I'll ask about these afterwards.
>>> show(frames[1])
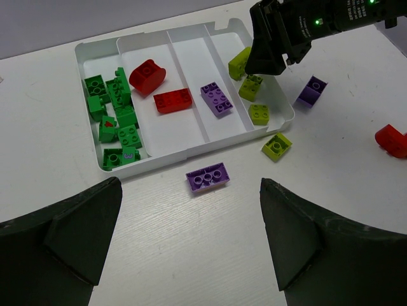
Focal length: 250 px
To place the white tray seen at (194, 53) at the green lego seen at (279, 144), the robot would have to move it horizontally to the right in the image.
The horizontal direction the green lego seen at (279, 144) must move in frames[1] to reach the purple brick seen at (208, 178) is left.
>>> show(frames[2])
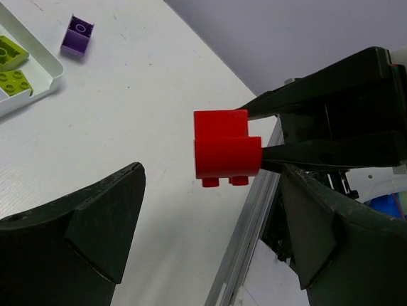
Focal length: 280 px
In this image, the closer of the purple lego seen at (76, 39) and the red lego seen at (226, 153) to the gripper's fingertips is the red lego.
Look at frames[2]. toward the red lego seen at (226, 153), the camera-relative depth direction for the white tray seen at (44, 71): closer
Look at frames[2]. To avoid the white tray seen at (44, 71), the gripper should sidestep right.
